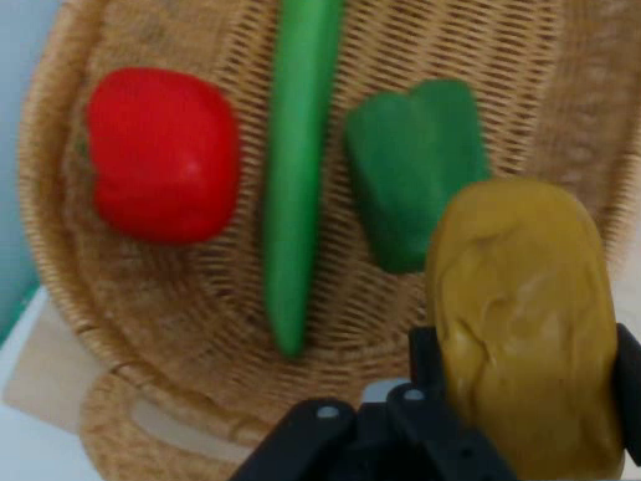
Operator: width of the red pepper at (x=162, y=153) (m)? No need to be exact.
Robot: 0.06 m
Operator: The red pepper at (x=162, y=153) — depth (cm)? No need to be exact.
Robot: 33 cm
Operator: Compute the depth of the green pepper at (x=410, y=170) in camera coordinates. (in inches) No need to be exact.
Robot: 13 in
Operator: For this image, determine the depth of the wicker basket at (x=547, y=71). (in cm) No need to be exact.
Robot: 40 cm
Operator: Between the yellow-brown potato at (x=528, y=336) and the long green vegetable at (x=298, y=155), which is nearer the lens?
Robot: the yellow-brown potato
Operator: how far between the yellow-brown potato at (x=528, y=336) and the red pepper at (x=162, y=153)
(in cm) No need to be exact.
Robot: 22 cm
